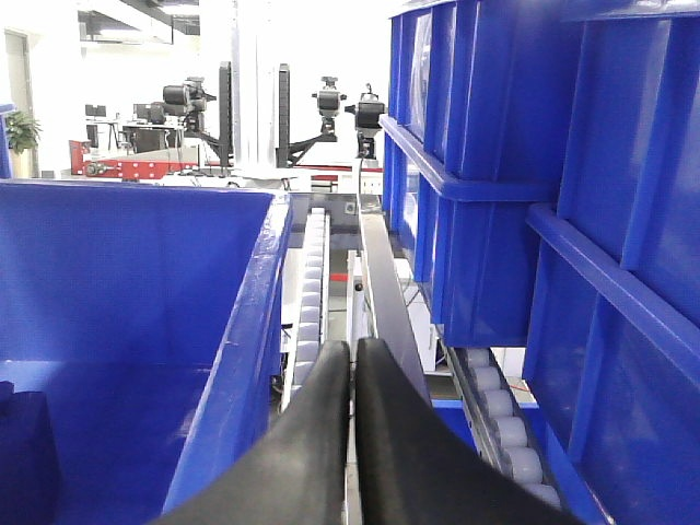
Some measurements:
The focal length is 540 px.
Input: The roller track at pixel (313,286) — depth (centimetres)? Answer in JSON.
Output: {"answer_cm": 68}
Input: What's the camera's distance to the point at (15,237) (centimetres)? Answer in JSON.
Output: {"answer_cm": 46}
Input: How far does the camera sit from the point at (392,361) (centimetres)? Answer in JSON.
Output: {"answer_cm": 11}
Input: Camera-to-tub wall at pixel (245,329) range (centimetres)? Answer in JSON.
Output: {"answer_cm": 26}
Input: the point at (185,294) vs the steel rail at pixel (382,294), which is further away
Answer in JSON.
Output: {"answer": "steel rail at pixel (382,294)"}
